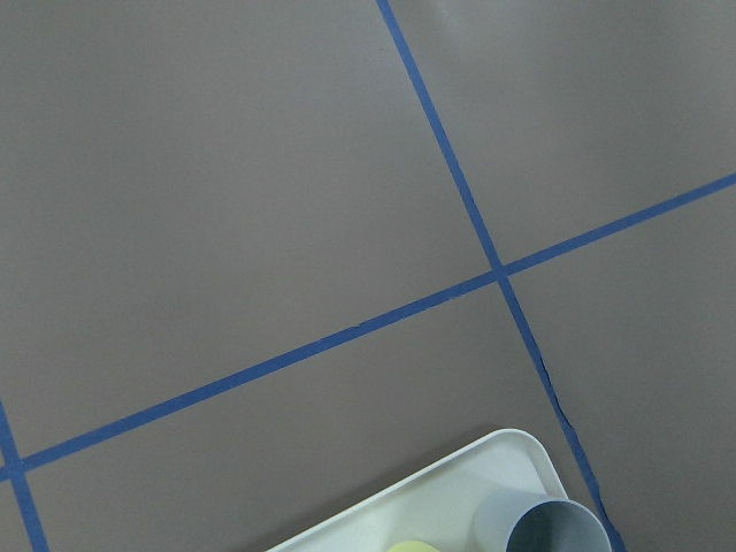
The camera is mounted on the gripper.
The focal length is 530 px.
Query: Report the depth value at the spot at pixel 251,519.
Result: Roughly 15.7 inches.
Query: Camera-to-spot at pixel 346,60 range?
Result: Roughly 18.6 inches.
Query: distance the spot at pixel 697,243 and the spot at pixel 478,281
Result: Roughly 8.5 inches.
Query: Let me know the depth of the spot at pixel 697,243.
Result: Roughly 19.5 inches.
Query: Given the spot at pixel 380,85 and the spot at pixel 30,442, return the one farther from the camera.
Result: The spot at pixel 380,85.
